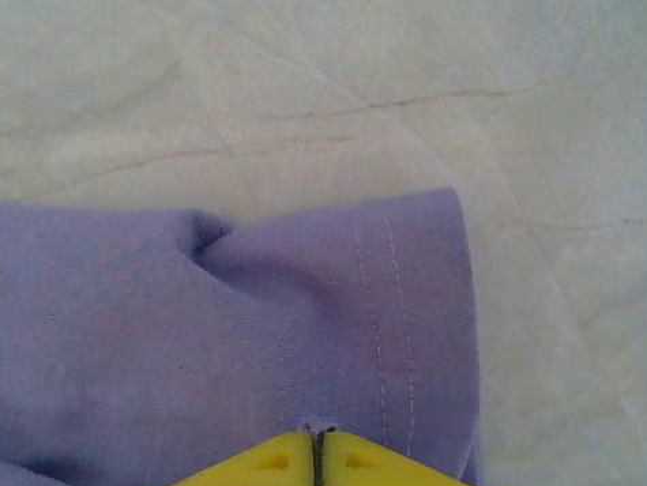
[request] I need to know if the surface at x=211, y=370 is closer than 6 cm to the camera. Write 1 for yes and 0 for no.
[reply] 0
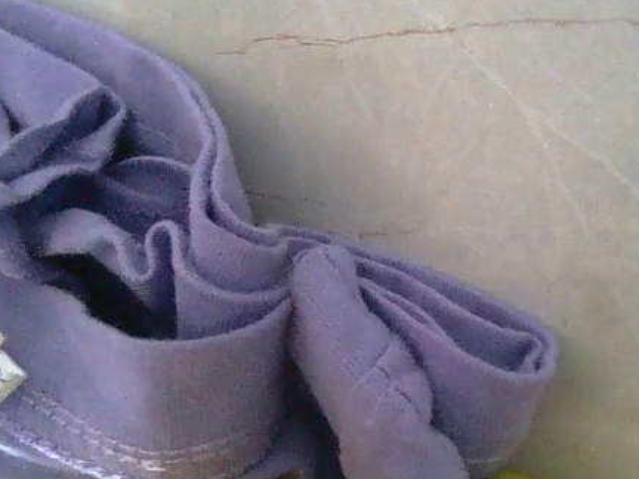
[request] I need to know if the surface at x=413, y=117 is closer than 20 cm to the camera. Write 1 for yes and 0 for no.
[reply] 1
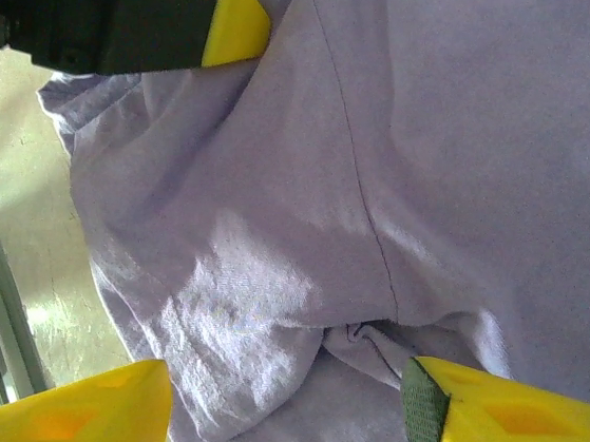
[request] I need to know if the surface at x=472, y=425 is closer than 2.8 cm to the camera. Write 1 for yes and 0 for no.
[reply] 0
